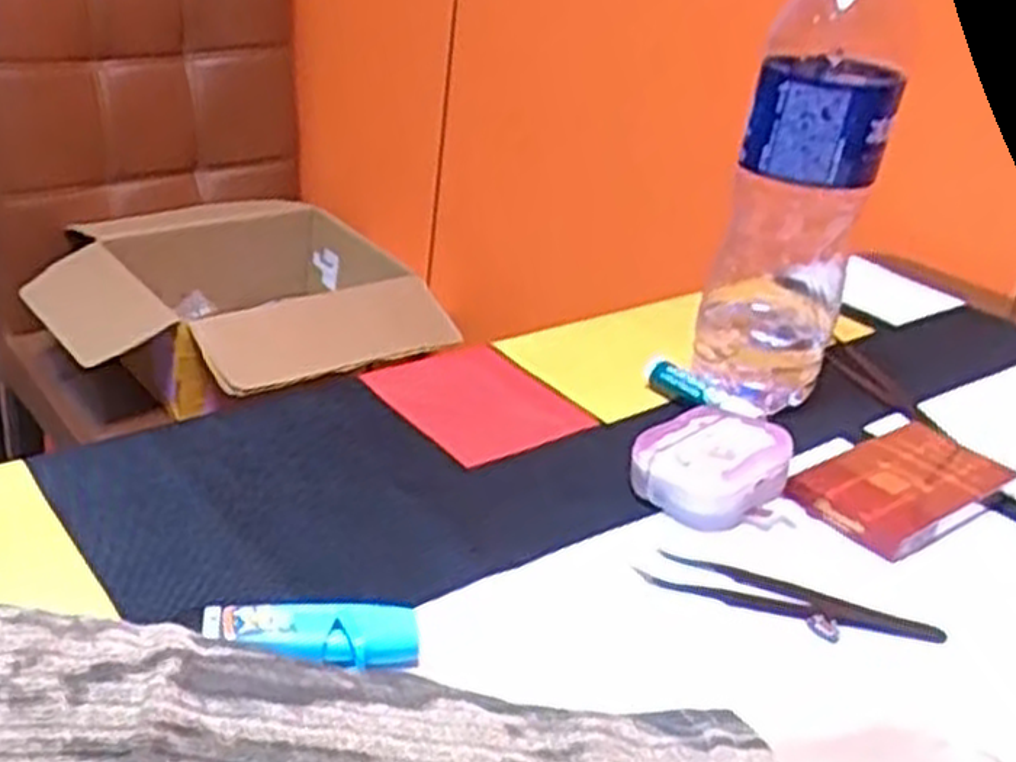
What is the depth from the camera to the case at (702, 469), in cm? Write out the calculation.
Opposite edges: (630, 467), (790, 467)
Actual size across the view ≈ 7.0 cm
Size in the image = 790 − 630 = 160 px
Focal length ≈ 1080 px
Depth = focal length × actual size ÷ size in the image = 1080 × 7.0 ÷ 160 = 47.2 cm
